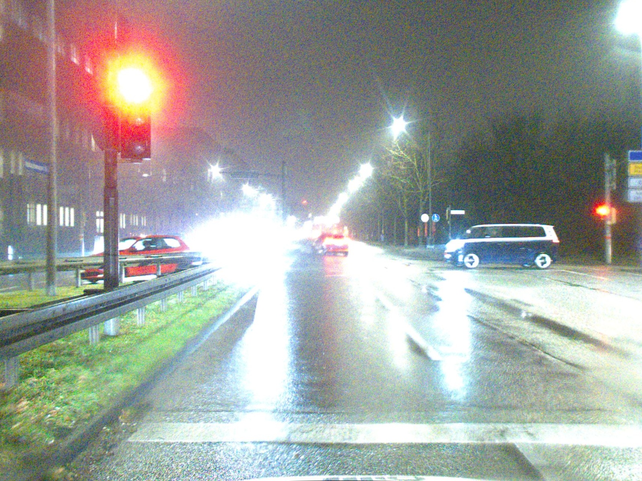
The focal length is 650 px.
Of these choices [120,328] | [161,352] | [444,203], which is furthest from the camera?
[444,203]

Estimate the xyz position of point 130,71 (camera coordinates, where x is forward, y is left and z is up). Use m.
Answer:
(8.74, 2.55, 2.15)

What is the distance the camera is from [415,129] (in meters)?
57.4

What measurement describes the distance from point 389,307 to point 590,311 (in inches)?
165

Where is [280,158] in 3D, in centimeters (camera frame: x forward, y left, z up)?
(4203, 262, 509)

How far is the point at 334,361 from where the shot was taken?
319 inches

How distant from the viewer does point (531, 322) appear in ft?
38.3

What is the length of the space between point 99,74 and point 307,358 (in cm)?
450

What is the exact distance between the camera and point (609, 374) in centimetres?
731

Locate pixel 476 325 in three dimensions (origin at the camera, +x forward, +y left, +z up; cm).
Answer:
(1125, -271, -141)

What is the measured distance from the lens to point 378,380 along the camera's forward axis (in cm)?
727

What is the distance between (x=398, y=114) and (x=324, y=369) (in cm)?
5300

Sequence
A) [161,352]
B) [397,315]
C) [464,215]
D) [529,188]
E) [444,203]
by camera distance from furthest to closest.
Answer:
[529,188], [444,203], [464,215], [397,315], [161,352]

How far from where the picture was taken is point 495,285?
1906 cm

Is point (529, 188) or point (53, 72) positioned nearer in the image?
point (53, 72)

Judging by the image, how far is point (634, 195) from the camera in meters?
25.6

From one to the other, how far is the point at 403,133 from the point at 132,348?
2006 inches

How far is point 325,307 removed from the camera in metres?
14.1

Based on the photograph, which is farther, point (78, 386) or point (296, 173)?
point (296, 173)

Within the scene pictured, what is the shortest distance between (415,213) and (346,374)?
4636cm

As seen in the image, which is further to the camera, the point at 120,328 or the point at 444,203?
the point at 444,203

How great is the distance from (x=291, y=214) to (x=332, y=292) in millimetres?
25391

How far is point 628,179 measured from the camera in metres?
25.6
